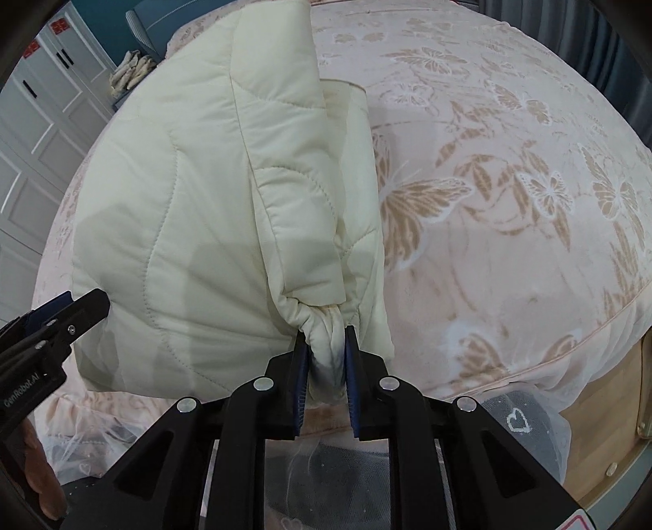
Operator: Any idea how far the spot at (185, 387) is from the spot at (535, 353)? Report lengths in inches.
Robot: 8.6 inches.
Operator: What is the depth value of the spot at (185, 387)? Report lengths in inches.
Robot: 4.2 inches.
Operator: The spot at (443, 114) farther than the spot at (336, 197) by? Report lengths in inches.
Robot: 3.6 inches.
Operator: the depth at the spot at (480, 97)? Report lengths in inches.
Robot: 8.7 inches.
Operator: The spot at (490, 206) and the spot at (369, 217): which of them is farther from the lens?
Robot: The spot at (490, 206).
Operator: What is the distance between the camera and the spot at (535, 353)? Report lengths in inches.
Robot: 4.9 inches.
